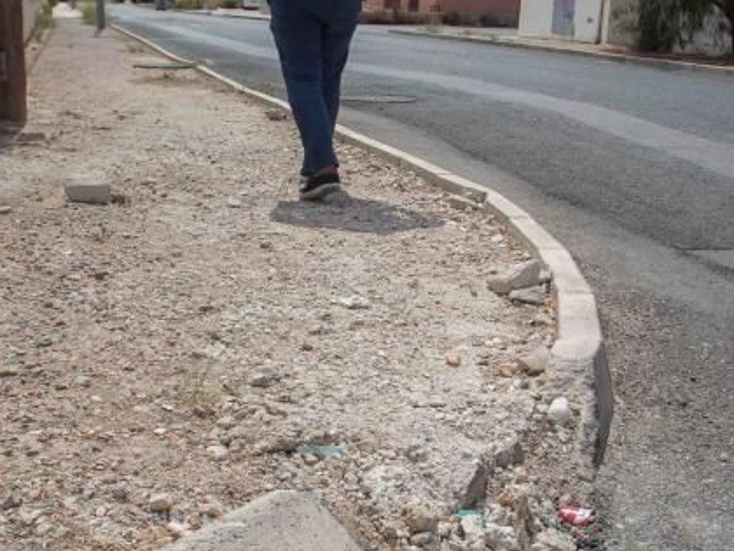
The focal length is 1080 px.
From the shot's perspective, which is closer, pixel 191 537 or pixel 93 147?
pixel 191 537

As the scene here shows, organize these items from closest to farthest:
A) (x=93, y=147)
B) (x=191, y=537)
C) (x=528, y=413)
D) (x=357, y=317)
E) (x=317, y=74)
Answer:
(x=191, y=537)
(x=528, y=413)
(x=357, y=317)
(x=317, y=74)
(x=93, y=147)

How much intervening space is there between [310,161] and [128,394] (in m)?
2.94

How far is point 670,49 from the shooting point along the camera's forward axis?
28.0m

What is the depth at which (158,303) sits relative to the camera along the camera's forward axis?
405 cm

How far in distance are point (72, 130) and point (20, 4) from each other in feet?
3.31

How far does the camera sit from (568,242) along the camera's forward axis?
5.74 metres

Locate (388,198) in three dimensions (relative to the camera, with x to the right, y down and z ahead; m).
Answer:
(0.13, -0.45, 6.33)

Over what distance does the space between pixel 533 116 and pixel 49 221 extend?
6.82 metres

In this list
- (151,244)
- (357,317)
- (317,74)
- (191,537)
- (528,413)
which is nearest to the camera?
(191,537)

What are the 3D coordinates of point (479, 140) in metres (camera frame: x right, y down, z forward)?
(0.99, -1.17, 9.38)

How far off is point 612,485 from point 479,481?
0.46 meters

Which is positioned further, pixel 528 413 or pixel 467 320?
pixel 467 320

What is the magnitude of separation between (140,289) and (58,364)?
0.87 metres

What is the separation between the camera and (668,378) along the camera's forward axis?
390 centimetres

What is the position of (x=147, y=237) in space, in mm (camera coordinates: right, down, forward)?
(-1008, -175, 5027)

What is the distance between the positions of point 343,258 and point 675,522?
2335 mm

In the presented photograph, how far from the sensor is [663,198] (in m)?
6.96

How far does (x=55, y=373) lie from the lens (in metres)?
3.30

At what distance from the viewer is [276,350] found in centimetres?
366

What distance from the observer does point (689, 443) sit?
340 centimetres

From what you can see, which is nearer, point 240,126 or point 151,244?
point 151,244

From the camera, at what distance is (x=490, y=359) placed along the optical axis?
3.73 meters
